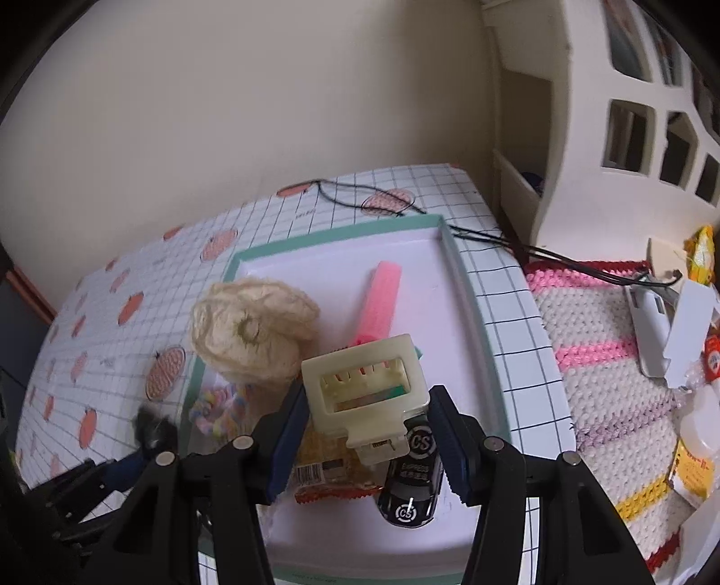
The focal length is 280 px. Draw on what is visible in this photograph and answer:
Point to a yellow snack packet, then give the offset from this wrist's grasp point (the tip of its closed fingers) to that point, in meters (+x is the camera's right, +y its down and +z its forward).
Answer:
(322, 464), offset (-0.026, 0.048, 0.013)

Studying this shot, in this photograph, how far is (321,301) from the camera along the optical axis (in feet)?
0.835

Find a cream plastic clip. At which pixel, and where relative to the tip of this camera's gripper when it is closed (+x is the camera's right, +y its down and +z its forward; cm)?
(367, 396), offset (0.0, -0.3, -1.6)

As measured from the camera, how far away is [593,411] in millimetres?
151

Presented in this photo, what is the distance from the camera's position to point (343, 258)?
0.929 ft

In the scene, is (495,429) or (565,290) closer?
(495,429)

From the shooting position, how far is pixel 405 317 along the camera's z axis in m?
0.227

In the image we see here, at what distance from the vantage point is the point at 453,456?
77 mm

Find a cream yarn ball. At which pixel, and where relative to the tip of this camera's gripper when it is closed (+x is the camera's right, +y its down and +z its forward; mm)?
(254,331), offset (-73, -27, 42)

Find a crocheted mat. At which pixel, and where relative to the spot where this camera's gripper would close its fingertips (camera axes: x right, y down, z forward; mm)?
[599, 374], offset (194, 11, 37)

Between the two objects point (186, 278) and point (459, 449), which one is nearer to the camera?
point (459, 449)

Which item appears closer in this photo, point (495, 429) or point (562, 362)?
point (495, 429)

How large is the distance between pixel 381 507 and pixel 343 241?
24.3cm

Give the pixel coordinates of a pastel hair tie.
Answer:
[216,410]

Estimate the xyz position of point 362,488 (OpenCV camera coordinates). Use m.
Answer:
(-0.001, 0.098, 0.136)

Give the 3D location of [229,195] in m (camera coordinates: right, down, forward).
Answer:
(-0.274, -0.247, 0.470)

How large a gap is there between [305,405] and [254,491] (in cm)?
4.5

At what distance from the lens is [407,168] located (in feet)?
1.282

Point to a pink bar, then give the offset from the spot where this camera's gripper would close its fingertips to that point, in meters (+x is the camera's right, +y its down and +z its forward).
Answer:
(383,302), offset (0.012, -0.048, 0.077)

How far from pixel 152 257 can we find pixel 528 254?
2.056ft

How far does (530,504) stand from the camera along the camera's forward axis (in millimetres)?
125

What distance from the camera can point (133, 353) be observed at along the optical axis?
0.280 meters

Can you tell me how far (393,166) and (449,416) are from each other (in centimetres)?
46.6
